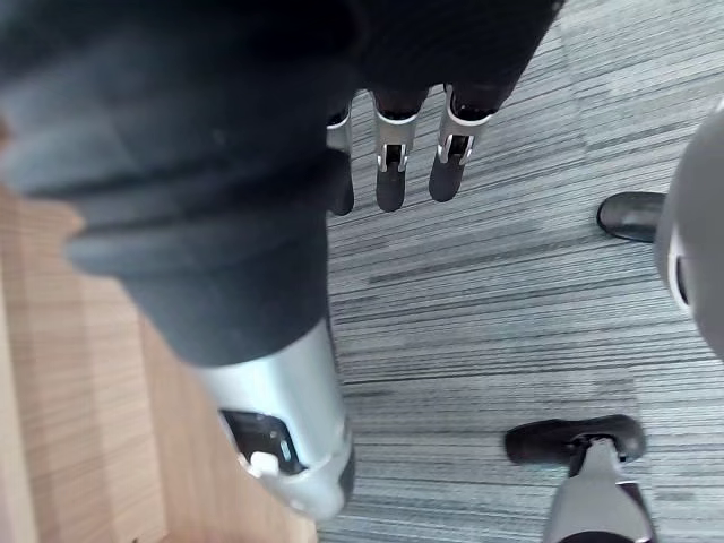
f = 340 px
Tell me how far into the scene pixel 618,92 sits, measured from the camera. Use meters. Approx. 0.507 m.
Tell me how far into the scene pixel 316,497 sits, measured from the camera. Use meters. Approx. 0.102 m.
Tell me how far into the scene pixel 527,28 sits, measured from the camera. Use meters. Approx. 0.062 m.
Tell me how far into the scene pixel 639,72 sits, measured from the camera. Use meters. Approx. 0.496 m.
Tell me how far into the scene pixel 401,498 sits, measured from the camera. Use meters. Approx. 0.646 m.
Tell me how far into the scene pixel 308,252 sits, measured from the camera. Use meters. Approx. 0.053 m.
